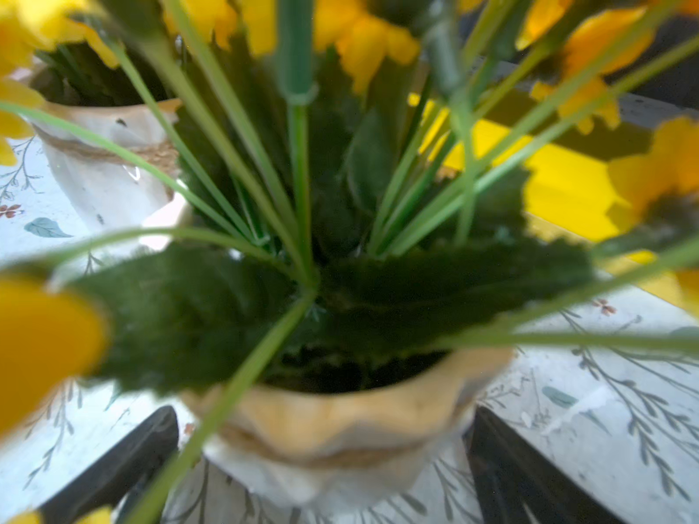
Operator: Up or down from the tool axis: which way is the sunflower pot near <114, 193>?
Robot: Up
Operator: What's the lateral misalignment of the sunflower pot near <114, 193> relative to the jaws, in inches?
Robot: Left: 4 inches
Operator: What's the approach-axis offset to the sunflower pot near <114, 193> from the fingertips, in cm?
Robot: Around 7 centimeters
